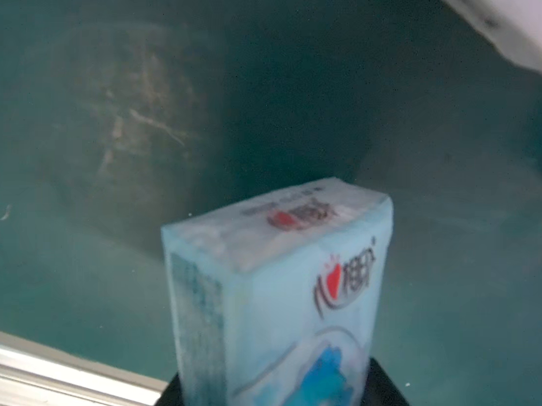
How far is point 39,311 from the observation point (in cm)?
11.8

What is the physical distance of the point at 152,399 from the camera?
14.6 cm

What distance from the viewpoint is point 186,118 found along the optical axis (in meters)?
0.088

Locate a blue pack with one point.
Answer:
(288, 278)

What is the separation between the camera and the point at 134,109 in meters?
0.086

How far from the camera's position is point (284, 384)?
6.1cm

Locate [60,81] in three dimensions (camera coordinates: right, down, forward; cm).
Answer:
(-5.2, -2.8, 8.1)

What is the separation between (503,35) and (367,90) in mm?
29

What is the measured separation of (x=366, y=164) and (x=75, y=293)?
106 mm

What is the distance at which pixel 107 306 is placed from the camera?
0.388 ft

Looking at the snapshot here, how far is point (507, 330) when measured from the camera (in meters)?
0.139

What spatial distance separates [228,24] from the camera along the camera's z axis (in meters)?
0.078

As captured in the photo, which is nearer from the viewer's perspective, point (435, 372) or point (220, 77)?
point (220, 77)

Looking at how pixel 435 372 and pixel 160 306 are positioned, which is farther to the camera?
pixel 435 372

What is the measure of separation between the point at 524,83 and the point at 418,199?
3.9 centimetres

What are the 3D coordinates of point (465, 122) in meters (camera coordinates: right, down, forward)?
(0.054, -0.021, 0.093)

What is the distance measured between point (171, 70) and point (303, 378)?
0.072 metres

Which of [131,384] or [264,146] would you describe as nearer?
[264,146]
